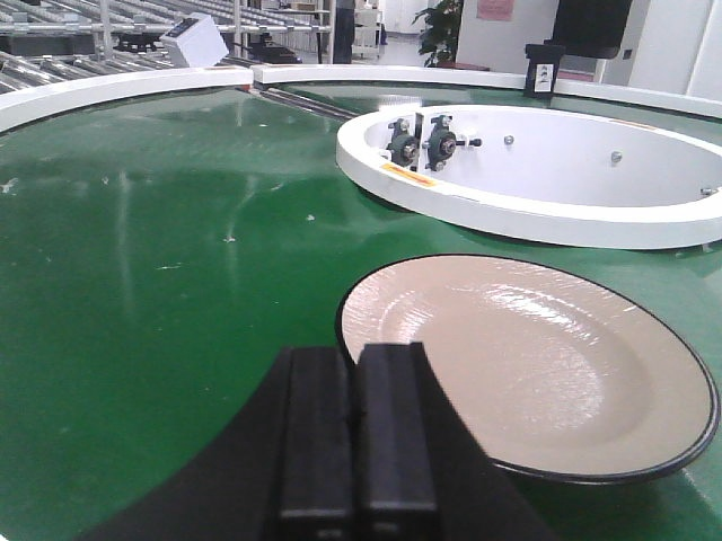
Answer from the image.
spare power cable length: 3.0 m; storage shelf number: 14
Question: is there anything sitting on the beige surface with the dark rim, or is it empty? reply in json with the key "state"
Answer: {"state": "empty"}

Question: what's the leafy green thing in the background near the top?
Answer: it's a plant.

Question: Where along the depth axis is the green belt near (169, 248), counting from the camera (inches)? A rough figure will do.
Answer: It's about 20in away.

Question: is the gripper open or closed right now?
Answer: the gripper looks closed, with its dark fingers together.

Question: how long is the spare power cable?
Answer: the spare power cable is 3.0 m long.

